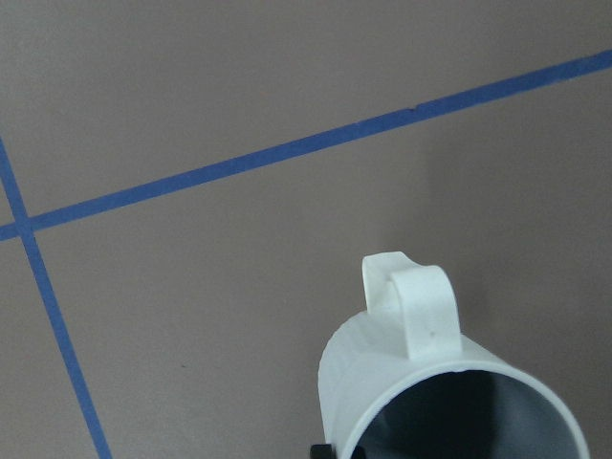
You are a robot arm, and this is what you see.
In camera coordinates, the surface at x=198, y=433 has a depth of 0.31 m.
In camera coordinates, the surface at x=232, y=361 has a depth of 0.30 m.
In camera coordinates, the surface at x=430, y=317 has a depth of 0.18 m.
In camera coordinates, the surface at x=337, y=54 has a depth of 0.27 m.
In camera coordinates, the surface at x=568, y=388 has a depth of 0.28 m.
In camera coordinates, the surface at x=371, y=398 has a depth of 0.17 m.
